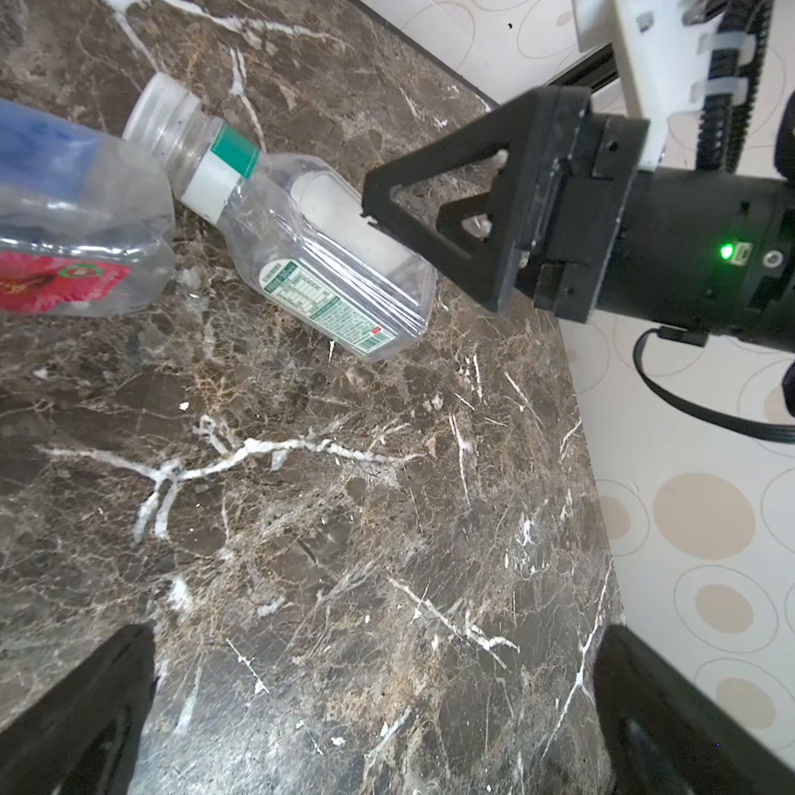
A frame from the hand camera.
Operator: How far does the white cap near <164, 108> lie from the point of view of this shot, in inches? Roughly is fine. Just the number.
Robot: 7
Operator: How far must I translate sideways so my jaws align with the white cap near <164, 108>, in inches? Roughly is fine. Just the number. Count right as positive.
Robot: -3
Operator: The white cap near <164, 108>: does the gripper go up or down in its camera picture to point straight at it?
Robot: up
